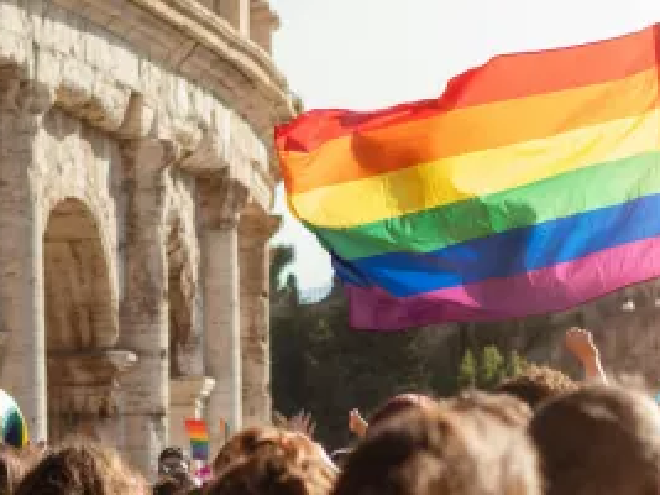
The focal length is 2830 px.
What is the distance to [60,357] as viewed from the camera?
2639cm

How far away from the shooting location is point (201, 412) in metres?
30.0

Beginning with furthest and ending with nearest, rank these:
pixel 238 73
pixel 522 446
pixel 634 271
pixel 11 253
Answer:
1. pixel 238 73
2. pixel 11 253
3. pixel 634 271
4. pixel 522 446

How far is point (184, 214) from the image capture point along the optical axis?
2898 centimetres

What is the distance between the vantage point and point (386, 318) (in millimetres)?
15460

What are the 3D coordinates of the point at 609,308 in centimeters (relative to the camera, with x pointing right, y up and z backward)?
(706, -153, -7210)

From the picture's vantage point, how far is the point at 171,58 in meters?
26.8

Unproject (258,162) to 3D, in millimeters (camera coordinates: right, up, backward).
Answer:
(-817, 973, -32314)

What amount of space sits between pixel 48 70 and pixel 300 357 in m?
50.3

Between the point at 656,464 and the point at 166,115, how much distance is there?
21668 millimetres

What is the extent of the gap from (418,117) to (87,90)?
886 cm

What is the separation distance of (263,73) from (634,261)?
16850mm

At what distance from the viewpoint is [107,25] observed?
24.8 metres

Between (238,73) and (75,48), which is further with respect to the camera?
(238,73)

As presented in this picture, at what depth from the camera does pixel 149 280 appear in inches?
1051

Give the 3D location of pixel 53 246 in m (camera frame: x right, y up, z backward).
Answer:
(-2.57, 0.01, -26.20)

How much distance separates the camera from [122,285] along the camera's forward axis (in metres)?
26.7

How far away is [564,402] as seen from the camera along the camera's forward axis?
5669 millimetres

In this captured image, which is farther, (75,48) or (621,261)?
(75,48)

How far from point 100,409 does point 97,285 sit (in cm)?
117

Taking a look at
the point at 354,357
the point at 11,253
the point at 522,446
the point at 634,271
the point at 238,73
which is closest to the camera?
the point at 522,446

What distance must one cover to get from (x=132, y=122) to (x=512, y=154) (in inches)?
428

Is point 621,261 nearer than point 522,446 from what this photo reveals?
No
